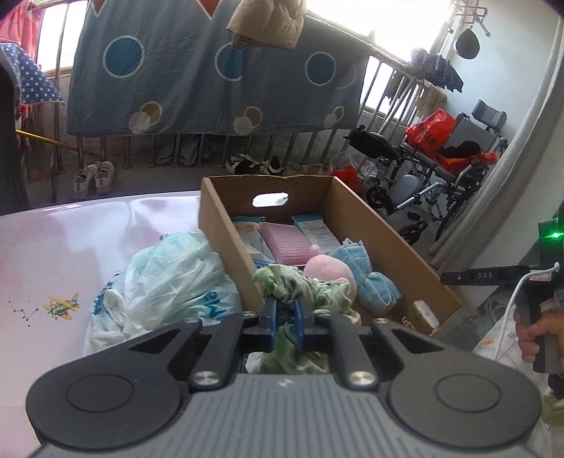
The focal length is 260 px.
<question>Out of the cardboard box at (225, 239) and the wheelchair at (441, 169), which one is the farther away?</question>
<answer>The wheelchair</answer>
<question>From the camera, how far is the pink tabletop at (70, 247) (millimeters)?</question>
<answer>347 mm</answer>
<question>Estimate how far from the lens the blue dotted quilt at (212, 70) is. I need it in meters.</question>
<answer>1.126 m</answer>
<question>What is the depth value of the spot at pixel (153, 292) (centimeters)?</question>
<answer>23.7 cm</answer>
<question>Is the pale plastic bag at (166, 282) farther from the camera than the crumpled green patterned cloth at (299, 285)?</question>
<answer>Yes</answer>
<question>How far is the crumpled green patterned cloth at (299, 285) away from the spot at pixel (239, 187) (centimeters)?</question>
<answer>37.5 cm</answer>
